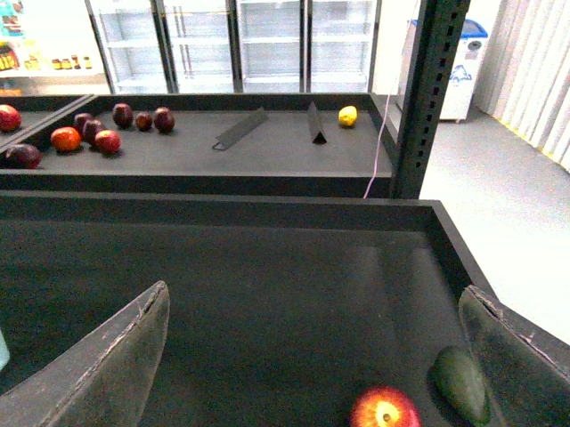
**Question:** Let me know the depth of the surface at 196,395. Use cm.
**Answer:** About 48.3 centimeters.

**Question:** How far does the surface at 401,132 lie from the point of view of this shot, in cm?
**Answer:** About 73.8 centimeters.

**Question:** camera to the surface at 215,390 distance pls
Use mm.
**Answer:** Looks like 489 millimeters.

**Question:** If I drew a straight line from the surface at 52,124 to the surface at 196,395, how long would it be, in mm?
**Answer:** The distance is about 1182 millimeters.

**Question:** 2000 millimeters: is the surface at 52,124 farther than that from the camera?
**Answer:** nope

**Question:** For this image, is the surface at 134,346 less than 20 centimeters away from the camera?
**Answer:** yep

